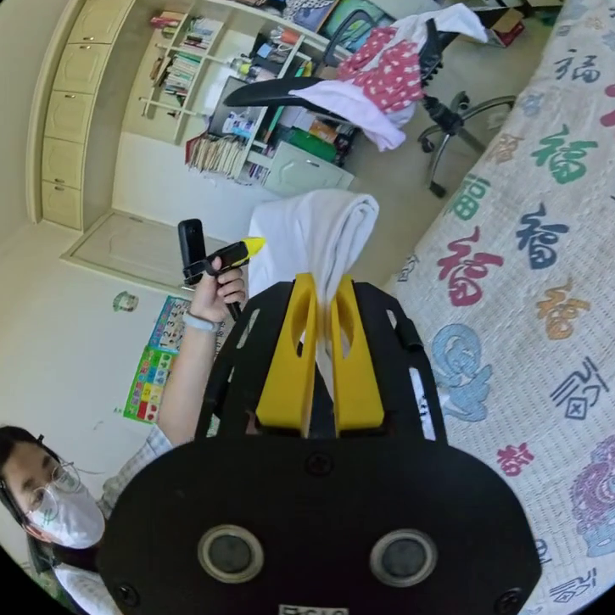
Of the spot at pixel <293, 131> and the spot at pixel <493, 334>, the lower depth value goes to the spot at pixel <493, 334>.
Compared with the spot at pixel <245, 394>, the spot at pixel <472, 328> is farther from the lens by 18.0 centimetres.
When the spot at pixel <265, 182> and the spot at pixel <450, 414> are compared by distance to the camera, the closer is the spot at pixel <450, 414>.
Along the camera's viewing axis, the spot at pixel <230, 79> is 118.3 centimetres out.
